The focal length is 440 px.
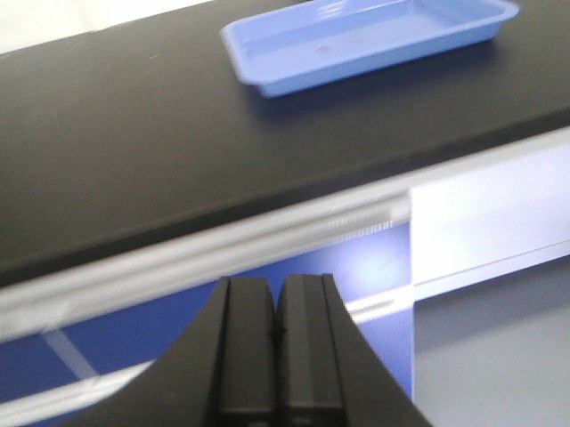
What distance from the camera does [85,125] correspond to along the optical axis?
1.766 ft

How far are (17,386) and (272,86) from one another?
0.430 meters

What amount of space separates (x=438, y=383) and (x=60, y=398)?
0.810m

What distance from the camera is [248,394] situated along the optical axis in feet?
0.254

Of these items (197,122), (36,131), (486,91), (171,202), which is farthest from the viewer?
(36,131)

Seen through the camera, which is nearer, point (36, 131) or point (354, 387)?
point (354, 387)

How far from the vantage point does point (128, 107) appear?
559mm

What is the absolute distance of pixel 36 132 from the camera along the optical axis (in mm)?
549

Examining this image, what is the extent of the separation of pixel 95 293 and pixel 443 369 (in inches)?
34.50

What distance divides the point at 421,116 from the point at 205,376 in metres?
0.382

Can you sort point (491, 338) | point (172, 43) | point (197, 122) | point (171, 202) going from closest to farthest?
point (171, 202) → point (197, 122) → point (172, 43) → point (491, 338)

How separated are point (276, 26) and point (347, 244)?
37.7 centimetres

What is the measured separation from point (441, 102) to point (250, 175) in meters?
0.198

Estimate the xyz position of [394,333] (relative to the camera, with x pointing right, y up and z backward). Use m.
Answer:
(0.151, -0.178, -0.563)

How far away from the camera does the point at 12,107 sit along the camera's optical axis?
2.100 feet

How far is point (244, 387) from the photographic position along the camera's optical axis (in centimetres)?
7.9

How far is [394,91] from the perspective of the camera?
1.500 ft

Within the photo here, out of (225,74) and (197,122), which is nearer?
(197,122)

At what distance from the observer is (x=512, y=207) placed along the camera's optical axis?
3.517ft

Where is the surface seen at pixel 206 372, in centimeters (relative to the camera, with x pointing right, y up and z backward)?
(-1.2, -3.1, -7.5)

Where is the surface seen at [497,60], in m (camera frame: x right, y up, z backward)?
(0.233, 0.141, -0.467)

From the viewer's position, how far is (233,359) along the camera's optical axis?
0.283 feet
